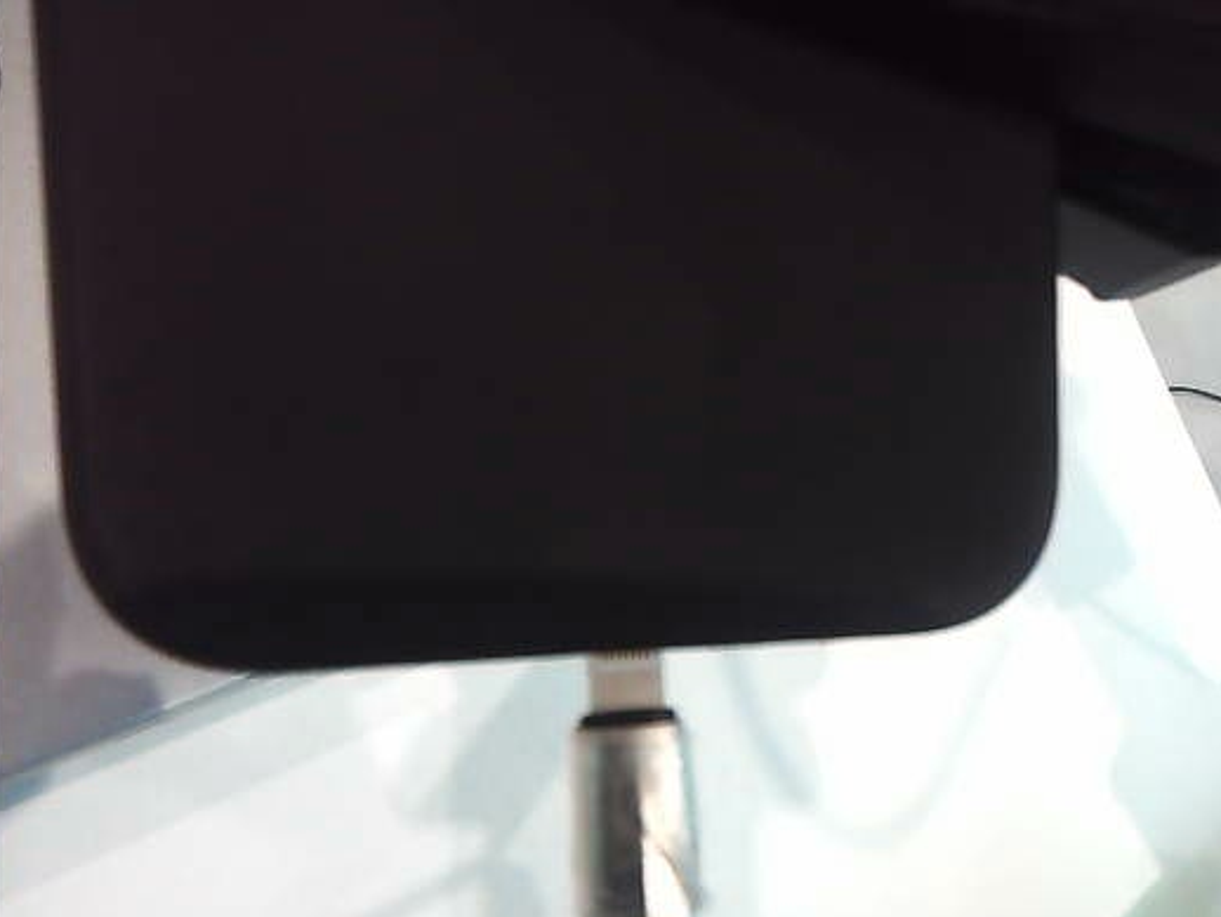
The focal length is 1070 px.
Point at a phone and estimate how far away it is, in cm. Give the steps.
Location: (555, 331)
Endpoints: (53, 335), (1054, 335)
Size in pixels = 1054 - 53 = 1001 px
Actual size ≈ 7.3 cm
Distance from the camera = focal length · actual size / size in pixels = 1070 · 7.3 / 1001 = 7.8 cm
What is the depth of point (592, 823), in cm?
8.9
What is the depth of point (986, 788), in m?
0.301
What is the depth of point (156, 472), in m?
0.066
